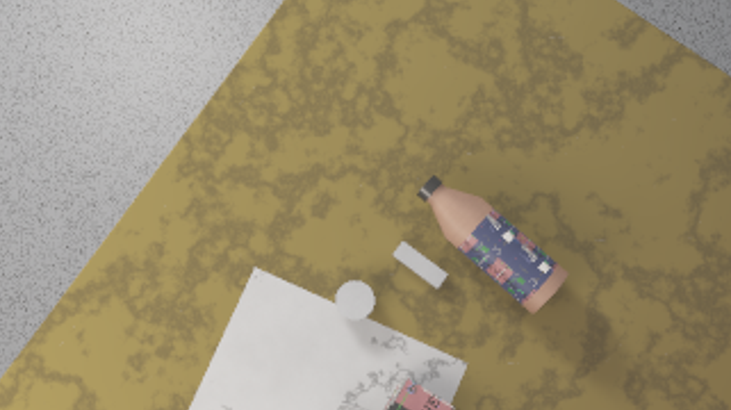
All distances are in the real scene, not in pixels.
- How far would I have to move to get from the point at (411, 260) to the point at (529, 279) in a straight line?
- ~5.3 inches
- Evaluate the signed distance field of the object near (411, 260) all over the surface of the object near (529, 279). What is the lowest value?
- ~1.2 inches
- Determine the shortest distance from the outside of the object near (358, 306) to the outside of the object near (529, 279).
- ~3.9 inches
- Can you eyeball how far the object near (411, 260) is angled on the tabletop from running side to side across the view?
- ~37 degrees
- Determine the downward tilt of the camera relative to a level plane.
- ~82 degrees
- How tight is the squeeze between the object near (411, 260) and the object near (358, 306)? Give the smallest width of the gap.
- ~1.8 inches
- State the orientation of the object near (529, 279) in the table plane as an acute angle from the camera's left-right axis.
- ~42 degrees
